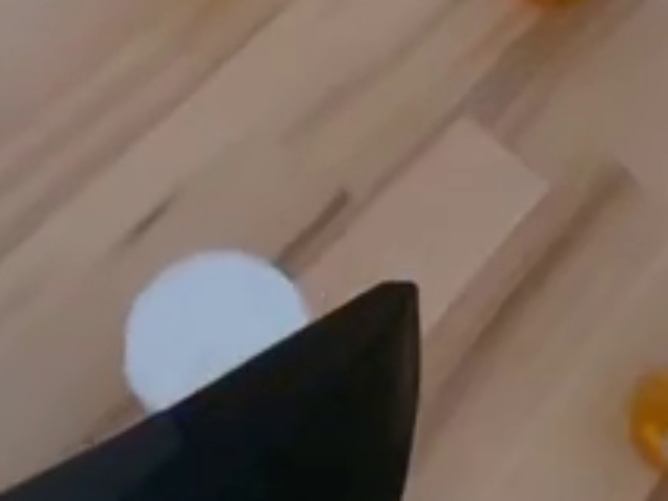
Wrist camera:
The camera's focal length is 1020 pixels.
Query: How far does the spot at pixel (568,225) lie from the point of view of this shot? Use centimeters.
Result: Somewhere near 36.3 cm.
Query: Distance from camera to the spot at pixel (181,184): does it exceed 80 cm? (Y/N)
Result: N.
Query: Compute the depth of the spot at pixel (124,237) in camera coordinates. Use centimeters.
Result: 35.3 cm from the camera.
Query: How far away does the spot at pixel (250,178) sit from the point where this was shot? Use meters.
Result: That's 0.360 m.
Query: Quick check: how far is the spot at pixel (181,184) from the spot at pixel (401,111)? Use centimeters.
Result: About 7.8 cm apart.
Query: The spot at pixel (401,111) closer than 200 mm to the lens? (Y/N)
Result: N.
